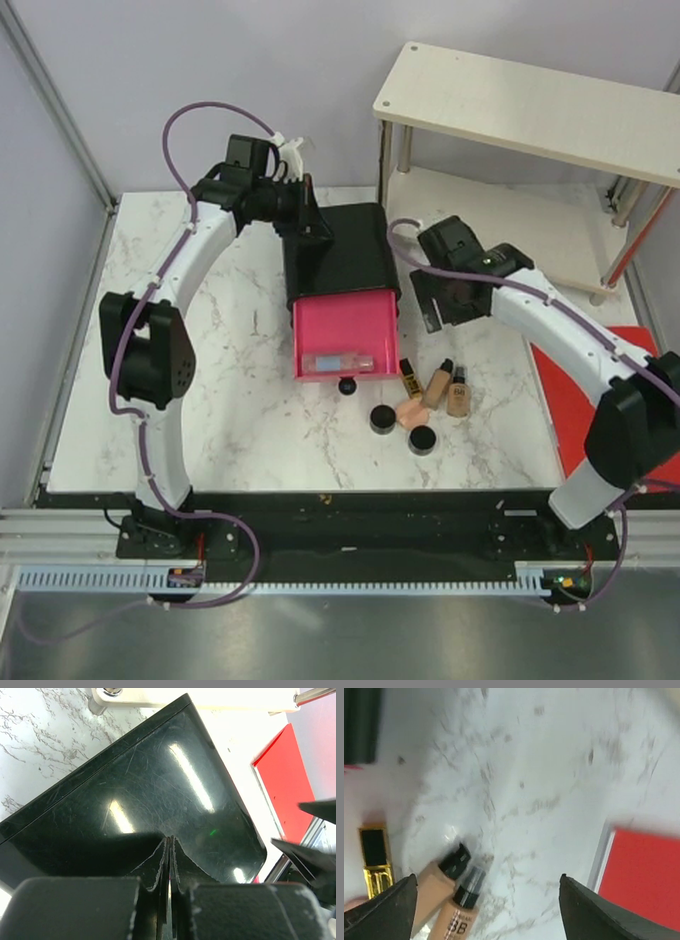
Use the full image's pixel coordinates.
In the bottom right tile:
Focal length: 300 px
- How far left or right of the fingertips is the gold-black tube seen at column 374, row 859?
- Left: 10.2 centimetres
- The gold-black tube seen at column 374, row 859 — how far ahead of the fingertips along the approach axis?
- 8.1 centimetres
